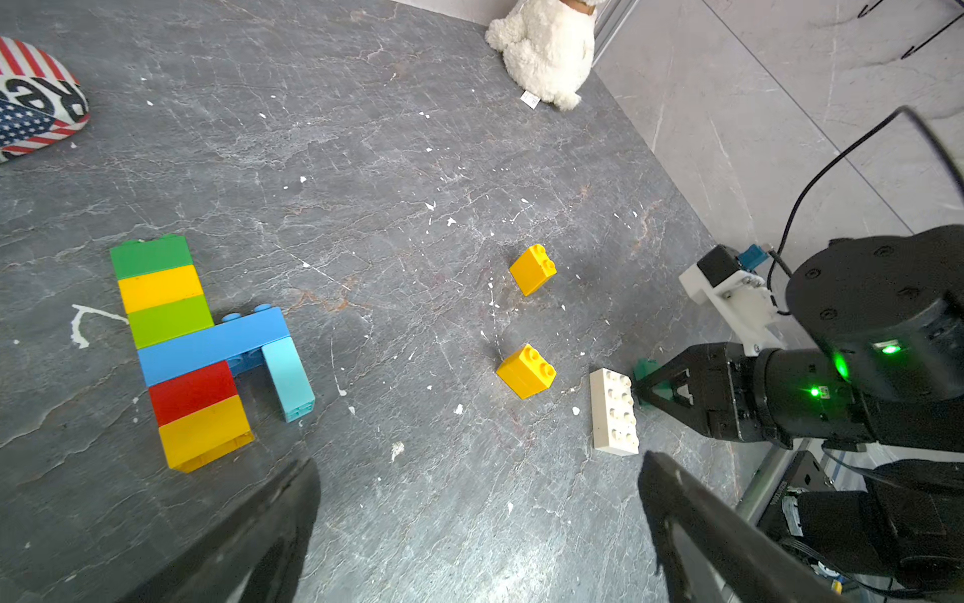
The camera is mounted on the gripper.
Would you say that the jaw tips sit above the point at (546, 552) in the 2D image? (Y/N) Y
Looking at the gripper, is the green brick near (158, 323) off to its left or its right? left
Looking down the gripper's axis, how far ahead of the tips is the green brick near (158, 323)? 0.08 metres
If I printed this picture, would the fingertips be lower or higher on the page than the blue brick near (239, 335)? lower
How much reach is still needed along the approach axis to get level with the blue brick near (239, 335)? 0.09 metres
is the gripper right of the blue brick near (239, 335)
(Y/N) Y
